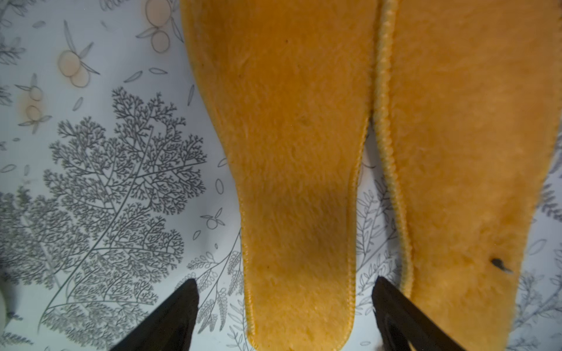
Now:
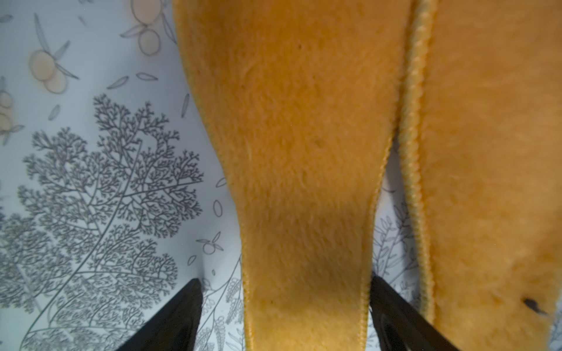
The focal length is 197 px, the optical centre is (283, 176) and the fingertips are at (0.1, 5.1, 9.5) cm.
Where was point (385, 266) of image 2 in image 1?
[369, 237]
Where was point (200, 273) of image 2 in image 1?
[204, 247]
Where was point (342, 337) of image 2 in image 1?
[333, 302]
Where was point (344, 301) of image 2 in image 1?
[332, 266]
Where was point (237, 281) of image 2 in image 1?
[237, 254]
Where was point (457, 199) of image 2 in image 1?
[426, 169]
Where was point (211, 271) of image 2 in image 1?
[214, 245]
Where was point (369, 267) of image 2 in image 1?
[354, 235]
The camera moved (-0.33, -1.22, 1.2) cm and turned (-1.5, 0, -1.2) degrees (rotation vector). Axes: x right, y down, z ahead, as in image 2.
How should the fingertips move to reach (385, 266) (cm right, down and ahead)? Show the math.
Same point in image 1: (369, 237)
Lens distortion: small
With the camera's turn undone = (369, 237) rotated by (1.5, 0, 1.2) degrees = (367, 233)
Shift in y = 233 − 266 = -33 px
Pixels from centre = 233 − 176 = 57 px
Depth = (focal length × move down − pixels from centre × move ahead) ÷ shift = (197 × (-1.22) − 57 × 1.2) ÷ (-33) = (-240.34 − 68.4) ÷ (-33) = -308.74 ÷ (-33) = 9.4 cm
Right of the camera ≈ 4.8 cm
Down from the camera ≈ 4.0 cm
From the fingertips = (right, down, depth) − fingertips = (4.8, 4.0, 9.4) − (0.1, 5.1, 9.5) = (4.7, -1.1, -0.1) cm
Between the fingers? maybe
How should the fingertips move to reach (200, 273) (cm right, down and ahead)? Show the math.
Same point in image 1: (204, 247)
Lens distortion: small
With the camera's turn undone = (204, 247) rotated by (1.5, 0, 1.2) degrees = (203, 240)
Shift in y = 240 − 273 = -33 px
Pixels from centre = 240 − 176 = 64 px
Depth = (focal length × move down − pixels from centre × move ahead) ÷ shift = (197 × (-1.22) − 64 × 1.2) ÷ (-33) = (-240.34 − 76.8) ÷ (-33) = -317.14 ÷ (-33) = 9.6 cm
Right of the camera ≈ -4.1 cm
Down from the camera ≈ 4.4 cm
From the fingertips = (right, down, depth) − fingertips = (-4.1, 4.4, 9.6) − (0.1, 5.1, 9.5) = (-4.2, -0.7, 0.1) cm
Between the fingers? maybe
